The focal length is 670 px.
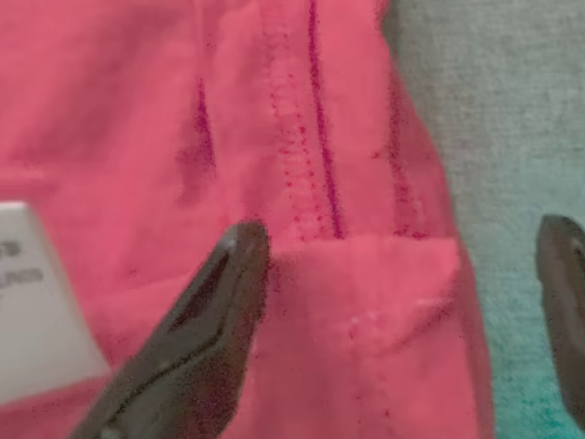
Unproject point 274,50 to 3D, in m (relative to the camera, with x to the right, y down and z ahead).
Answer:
(-0.003, -0.032, 0.128)

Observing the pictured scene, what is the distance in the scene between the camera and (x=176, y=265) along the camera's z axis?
4.99 inches

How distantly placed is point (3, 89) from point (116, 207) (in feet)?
0.125

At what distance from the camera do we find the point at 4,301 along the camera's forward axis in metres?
0.108

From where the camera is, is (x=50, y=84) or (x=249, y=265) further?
(x=50, y=84)

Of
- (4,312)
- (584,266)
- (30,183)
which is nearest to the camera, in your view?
(584,266)

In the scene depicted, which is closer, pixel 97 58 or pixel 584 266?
pixel 584 266

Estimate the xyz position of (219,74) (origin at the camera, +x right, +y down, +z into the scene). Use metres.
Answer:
(-0.014, -0.028, 0.129)

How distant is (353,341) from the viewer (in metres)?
0.099

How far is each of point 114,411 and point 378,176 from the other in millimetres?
60

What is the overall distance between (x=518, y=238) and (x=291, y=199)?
0.043 m

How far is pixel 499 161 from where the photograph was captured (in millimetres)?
129

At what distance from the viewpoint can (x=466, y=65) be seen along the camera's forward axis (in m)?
0.136

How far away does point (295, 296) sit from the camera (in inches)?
4.15

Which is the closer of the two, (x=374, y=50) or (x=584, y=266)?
(x=584, y=266)

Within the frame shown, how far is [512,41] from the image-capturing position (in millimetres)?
136

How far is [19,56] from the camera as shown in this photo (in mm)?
147

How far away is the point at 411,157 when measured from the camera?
0.123m

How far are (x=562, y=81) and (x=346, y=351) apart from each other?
74mm

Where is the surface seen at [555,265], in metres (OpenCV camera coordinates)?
(0.036, 0.006, 0.088)

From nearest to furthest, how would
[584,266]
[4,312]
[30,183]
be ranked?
[584,266]
[4,312]
[30,183]
